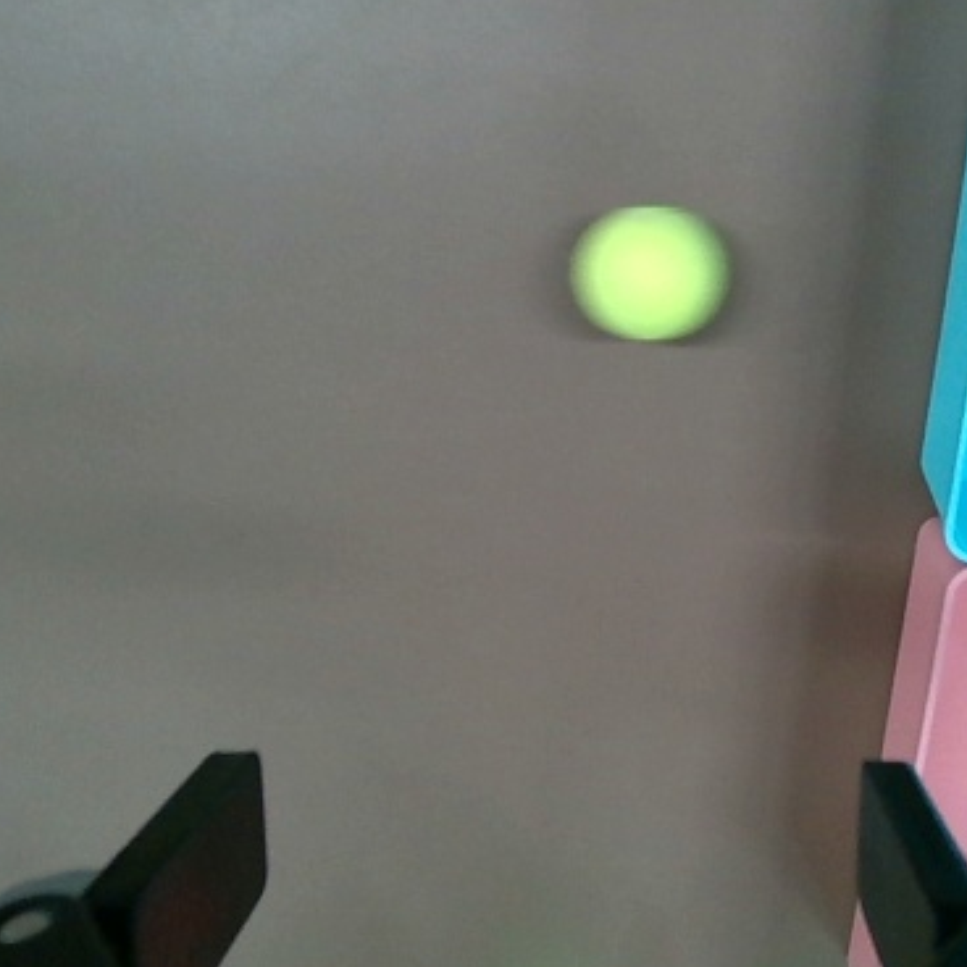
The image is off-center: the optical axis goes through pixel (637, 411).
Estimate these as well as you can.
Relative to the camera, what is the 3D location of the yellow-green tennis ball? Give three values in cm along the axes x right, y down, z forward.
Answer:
(0.7, -7.6, 52.6)
